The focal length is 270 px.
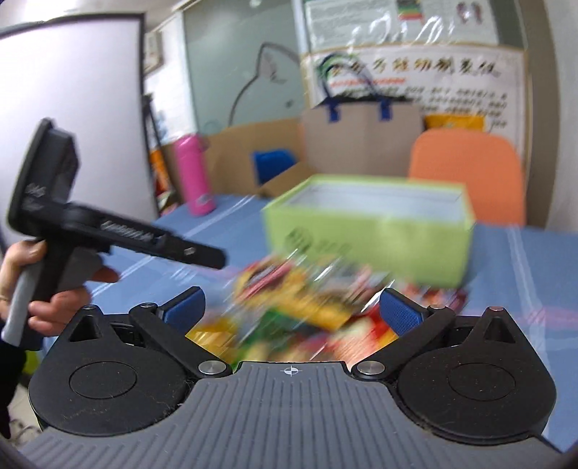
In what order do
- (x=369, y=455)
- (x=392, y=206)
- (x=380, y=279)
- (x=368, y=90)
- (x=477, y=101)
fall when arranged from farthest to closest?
(x=368, y=90) > (x=477, y=101) > (x=392, y=206) > (x=380, y=279) > (x=369, y=455)

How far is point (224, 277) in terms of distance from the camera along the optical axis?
0.392 m

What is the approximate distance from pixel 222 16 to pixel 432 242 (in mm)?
1612

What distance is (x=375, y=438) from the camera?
0.118ft

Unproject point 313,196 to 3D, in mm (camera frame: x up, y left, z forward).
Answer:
(63, -32, 506)

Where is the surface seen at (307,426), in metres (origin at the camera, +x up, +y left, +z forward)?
(-0.037, -0.002, 0.040)

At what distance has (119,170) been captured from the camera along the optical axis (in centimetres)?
72.0

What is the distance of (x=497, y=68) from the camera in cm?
64.1

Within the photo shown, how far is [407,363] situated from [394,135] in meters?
0.856

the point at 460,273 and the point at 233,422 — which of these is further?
the point at 460,273

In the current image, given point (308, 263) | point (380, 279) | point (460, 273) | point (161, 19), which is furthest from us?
point (161, 19)

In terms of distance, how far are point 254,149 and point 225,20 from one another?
91.3cm

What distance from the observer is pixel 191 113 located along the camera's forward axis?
1.566 m

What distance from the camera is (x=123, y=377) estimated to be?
0.151 ft

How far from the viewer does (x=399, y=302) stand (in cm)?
11.0

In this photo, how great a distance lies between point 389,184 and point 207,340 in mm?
366

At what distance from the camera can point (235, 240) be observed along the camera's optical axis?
19.46 inches

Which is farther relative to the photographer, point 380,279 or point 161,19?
point 161,19

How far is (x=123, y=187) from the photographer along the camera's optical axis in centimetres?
74.7

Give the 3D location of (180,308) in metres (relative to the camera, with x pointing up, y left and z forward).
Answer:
(-0.033, 0.048, 0.103)

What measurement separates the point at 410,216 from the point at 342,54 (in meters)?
0.874

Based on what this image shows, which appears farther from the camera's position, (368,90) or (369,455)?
(368,90)

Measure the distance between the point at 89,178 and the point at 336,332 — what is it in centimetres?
81.7
